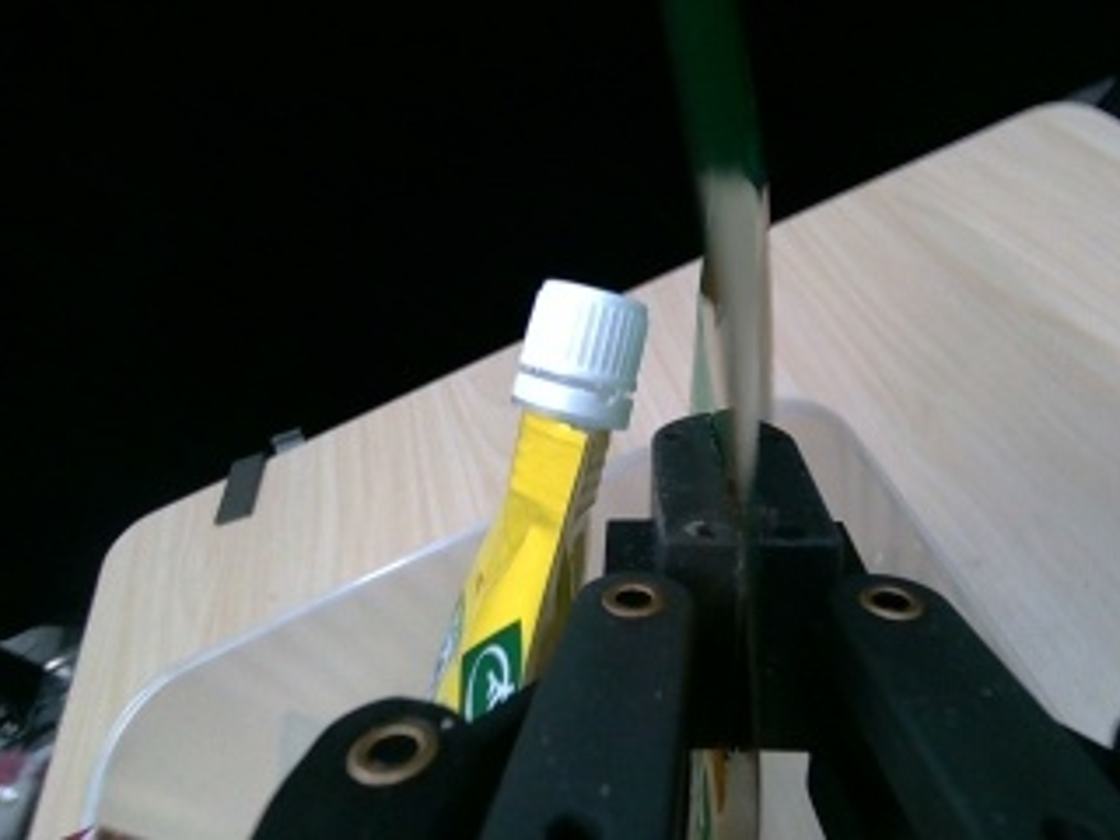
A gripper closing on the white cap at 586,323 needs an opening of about 0.6in.
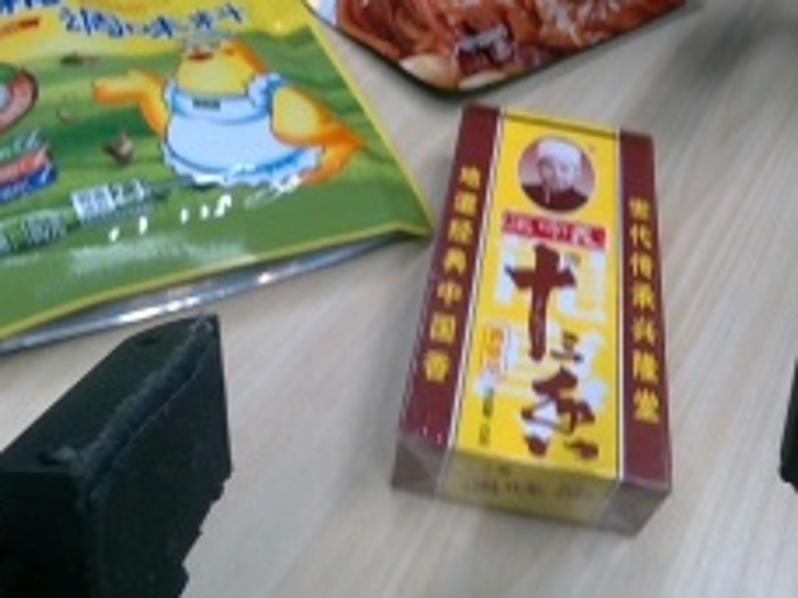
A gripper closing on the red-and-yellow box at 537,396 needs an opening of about 2.2in.
